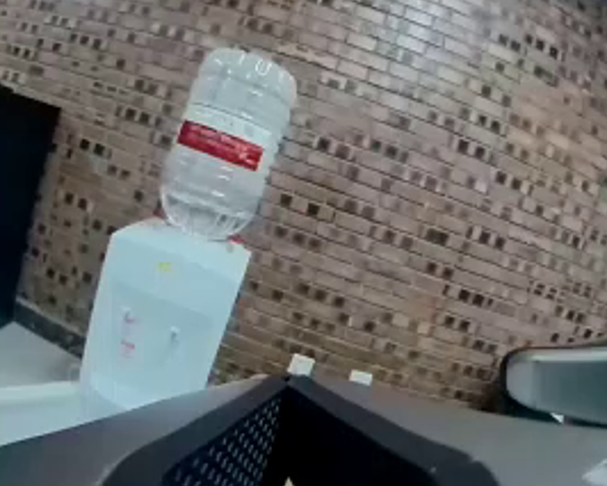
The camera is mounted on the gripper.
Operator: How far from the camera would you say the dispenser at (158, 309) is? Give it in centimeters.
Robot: Approximately 68.0 cm
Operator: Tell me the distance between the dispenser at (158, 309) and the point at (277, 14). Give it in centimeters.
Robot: Approximately 107.9 cm
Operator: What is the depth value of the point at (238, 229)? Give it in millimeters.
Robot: Approximately 806 mm
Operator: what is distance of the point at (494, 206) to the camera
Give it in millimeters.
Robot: Approximately 1237 mm
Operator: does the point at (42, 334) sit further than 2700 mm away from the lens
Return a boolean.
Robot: False
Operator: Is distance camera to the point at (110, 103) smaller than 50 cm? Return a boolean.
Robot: False
